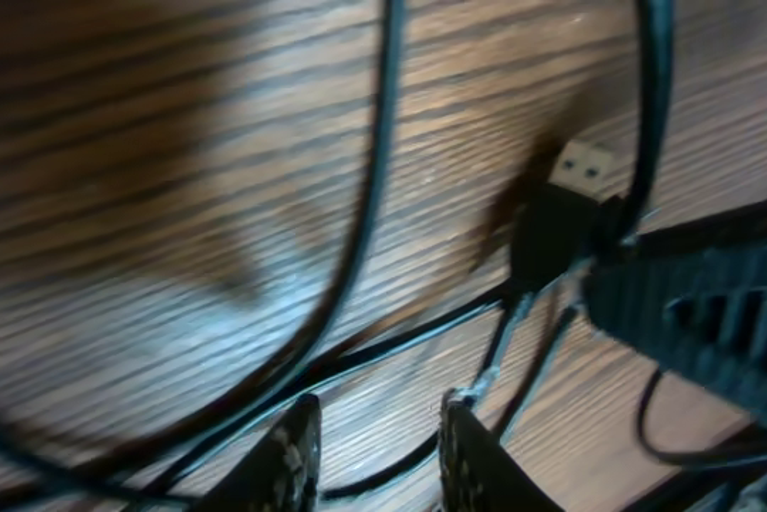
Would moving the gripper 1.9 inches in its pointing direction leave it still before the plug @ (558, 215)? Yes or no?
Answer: No
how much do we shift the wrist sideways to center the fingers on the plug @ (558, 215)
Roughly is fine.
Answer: 4 centimeters right
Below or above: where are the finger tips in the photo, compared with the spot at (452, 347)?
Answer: Below
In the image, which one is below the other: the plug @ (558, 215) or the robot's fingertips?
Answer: The robot's fingertips
